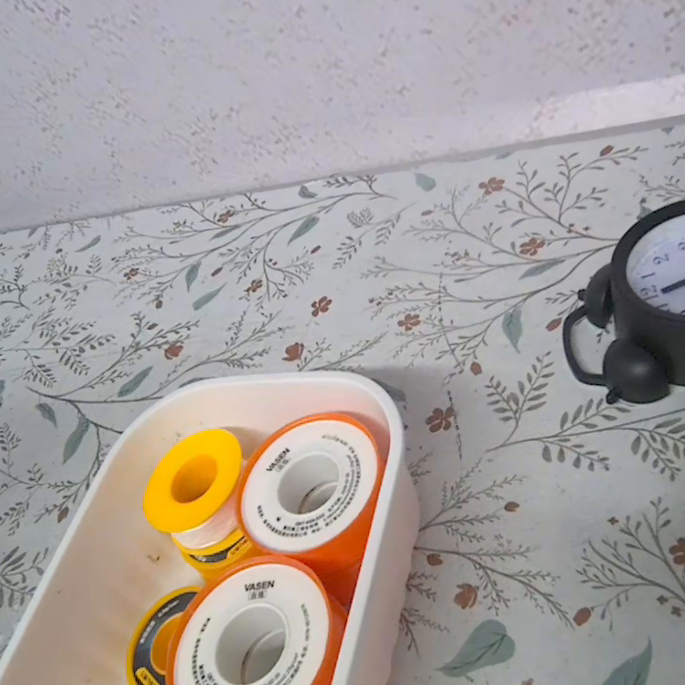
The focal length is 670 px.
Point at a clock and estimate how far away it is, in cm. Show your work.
Location: (681, 290)
Edges: (662, 207), (672, 385)
Span in pixels = √((672 - 662)² + (385 - 207)²) = 178 px
True span ≈ 8.9 cm
Depth = focal length × true span / span in pixels = 670 × 8.9 / 178 = 33.5 cm
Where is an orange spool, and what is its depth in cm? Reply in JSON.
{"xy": [261, 640], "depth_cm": 28.4}
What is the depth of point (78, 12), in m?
0.549
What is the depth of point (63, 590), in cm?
31.4
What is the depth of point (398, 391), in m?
0.397
